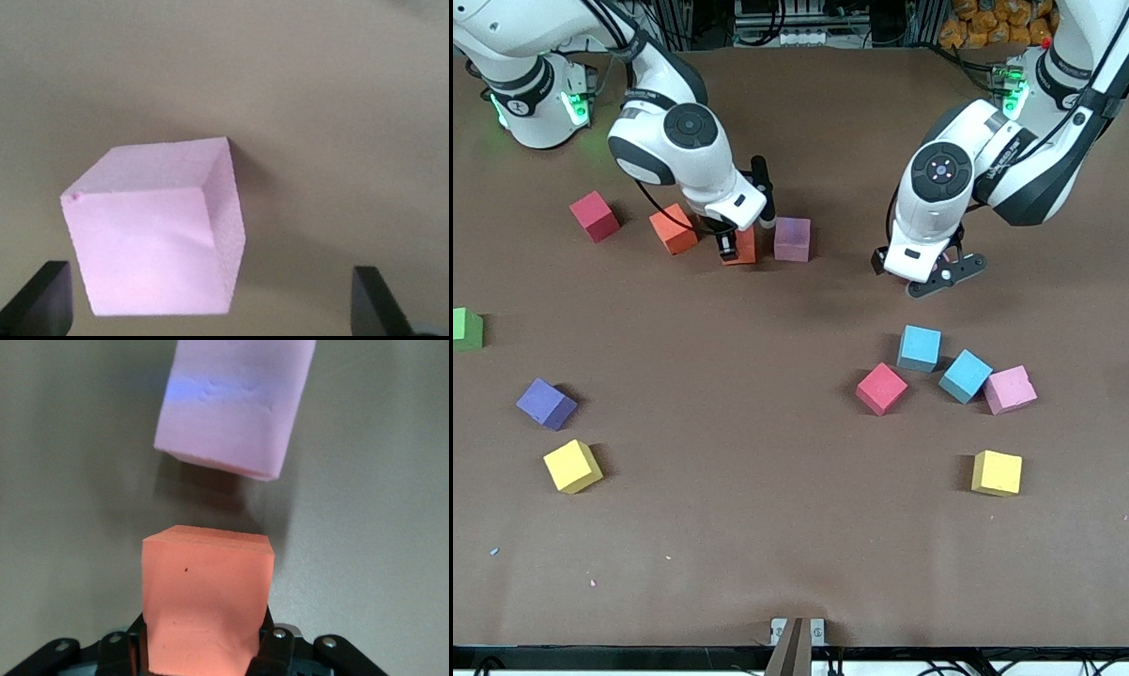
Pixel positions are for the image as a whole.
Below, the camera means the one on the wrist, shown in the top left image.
### What's the minimum gripper opening that fits around the pink block @ (160, 228)? Use a full sentence.
The true width of the pink block @ (160, 228) is 81 mm.

### Depth to the pink block @ (160, 228), please. Use a full sentence.
The range from the camera to the pink block @ (160, 228) is 196 mm.

